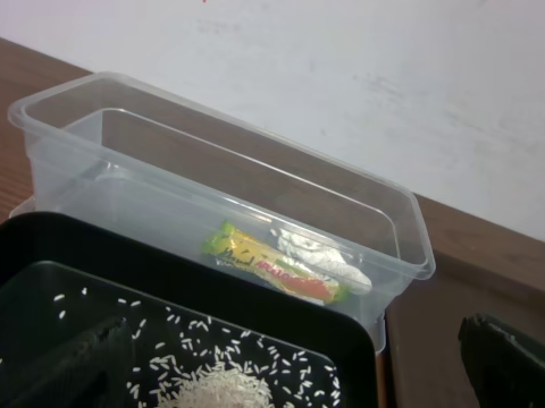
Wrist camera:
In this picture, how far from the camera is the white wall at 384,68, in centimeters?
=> 52.5 cm.
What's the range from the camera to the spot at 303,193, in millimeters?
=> 375 mm.
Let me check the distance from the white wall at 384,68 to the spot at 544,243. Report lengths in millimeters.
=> 430 mm.
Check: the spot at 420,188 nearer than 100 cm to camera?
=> Yes.
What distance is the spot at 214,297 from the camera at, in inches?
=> 11.0 in.
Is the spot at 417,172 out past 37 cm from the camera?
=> Yes.
